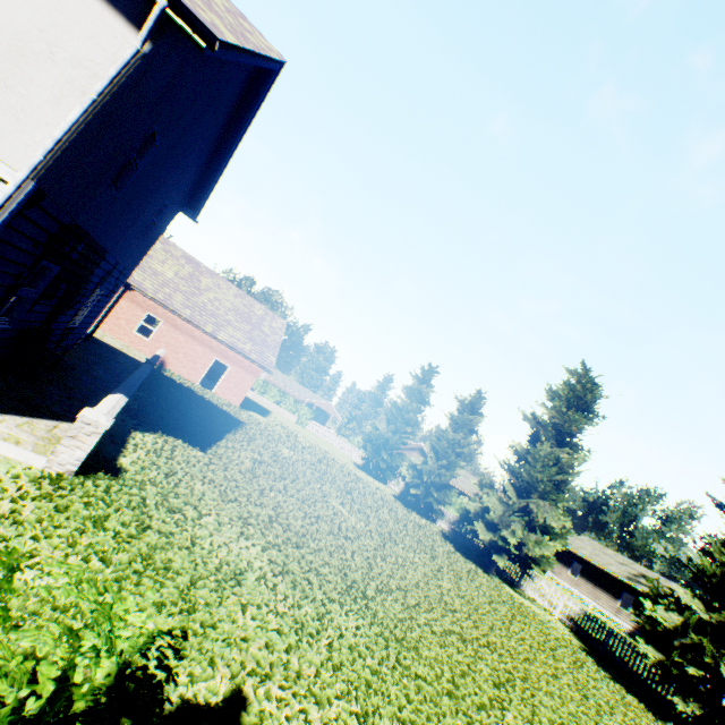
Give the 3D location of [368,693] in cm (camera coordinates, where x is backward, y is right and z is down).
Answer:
(-496, 9, 453)

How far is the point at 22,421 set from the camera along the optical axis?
6359mm

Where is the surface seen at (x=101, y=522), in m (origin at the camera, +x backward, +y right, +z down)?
(-5.01, -3.61, 2.21)

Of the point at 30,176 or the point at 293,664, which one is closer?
the point at 293,664

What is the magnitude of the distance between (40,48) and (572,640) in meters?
24.4

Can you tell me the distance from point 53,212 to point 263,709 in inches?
305

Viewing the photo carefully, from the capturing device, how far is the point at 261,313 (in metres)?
30.1

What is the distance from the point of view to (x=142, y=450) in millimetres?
8406

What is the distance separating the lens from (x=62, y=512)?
15.5ft

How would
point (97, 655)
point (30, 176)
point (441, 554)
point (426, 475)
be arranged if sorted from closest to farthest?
point (97, 655) < point (30, 176) < point (441, 554) < point (426, 475)

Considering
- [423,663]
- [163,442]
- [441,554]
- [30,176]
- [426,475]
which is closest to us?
[30,176]

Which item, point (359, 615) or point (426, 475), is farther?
point (426, 475)

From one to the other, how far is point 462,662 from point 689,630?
11.0 m

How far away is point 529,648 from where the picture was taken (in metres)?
11.3

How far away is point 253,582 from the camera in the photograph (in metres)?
5.89

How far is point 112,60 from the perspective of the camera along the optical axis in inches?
212

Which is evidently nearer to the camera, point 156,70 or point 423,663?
point 156,70

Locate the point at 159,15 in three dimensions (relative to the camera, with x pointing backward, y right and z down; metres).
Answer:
(-5.32, -2.98, -5.10)

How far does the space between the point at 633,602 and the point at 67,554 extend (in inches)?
1808

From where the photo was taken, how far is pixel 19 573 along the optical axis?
12.1 ft

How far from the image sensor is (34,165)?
5020 mm

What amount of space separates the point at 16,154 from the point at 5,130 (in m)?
0.31

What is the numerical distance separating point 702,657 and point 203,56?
22.9m
